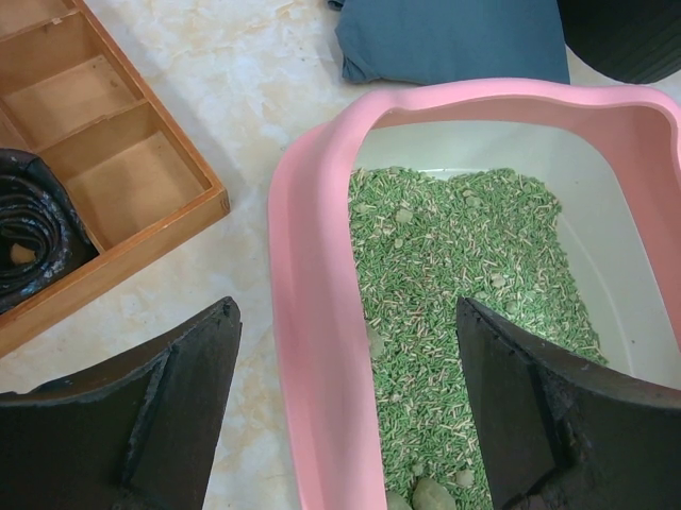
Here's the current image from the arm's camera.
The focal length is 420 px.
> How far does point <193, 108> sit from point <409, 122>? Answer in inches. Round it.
Roughly 7 inches in a straight line.
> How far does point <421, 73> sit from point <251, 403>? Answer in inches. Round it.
Roughly 13 inches in a straight line.
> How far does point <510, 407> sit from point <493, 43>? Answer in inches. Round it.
Roughly 16 inches in a straight line.
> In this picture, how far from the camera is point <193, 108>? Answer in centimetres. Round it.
It's roughly 35 centimetres from the lens.
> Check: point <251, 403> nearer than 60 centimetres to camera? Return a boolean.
True
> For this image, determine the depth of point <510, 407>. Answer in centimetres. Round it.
Looks like 10 centimetres.
